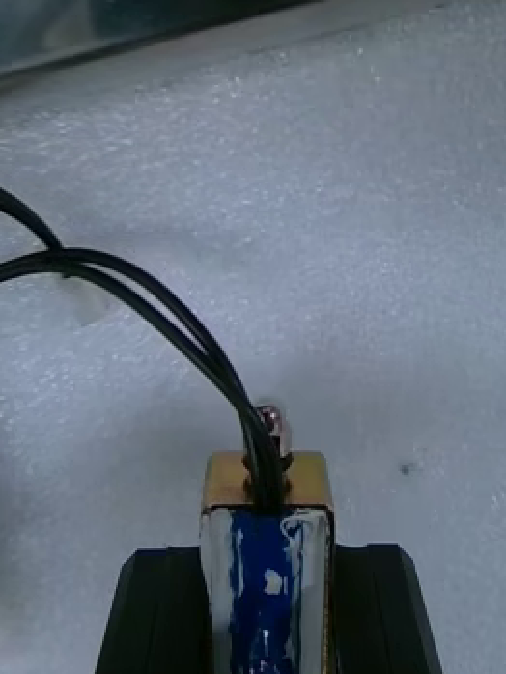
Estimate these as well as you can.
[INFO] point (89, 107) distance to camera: 9.5 cm
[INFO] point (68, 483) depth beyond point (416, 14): 2.9 cm
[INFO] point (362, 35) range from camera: 9.2 cm
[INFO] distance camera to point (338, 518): 12.7 cm
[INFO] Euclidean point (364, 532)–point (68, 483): 4.8 cm
